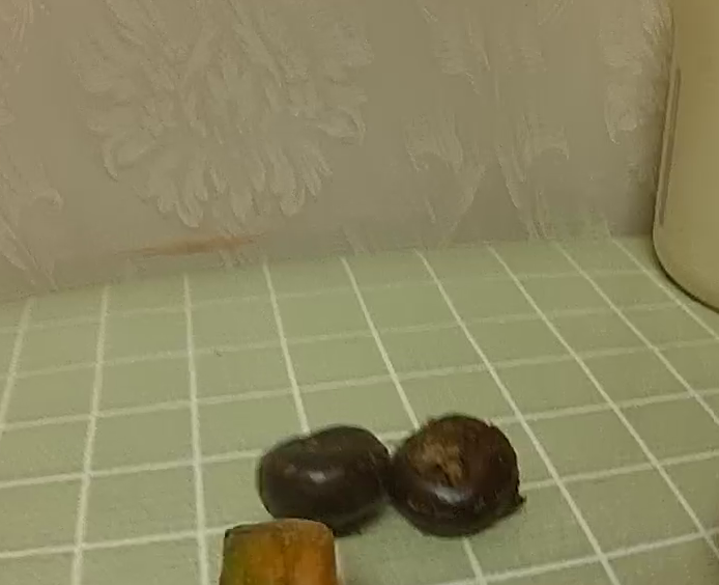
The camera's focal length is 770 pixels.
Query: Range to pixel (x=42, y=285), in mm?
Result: 375 millimetres.
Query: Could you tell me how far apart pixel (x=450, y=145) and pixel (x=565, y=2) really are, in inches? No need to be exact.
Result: 4 inches.
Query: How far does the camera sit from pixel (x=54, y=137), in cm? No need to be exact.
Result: 35 centimetres.
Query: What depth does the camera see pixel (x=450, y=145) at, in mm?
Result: 396 millimetres.
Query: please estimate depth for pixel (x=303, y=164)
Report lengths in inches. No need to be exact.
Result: 15 inches.
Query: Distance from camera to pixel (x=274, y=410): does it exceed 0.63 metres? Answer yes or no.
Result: No.
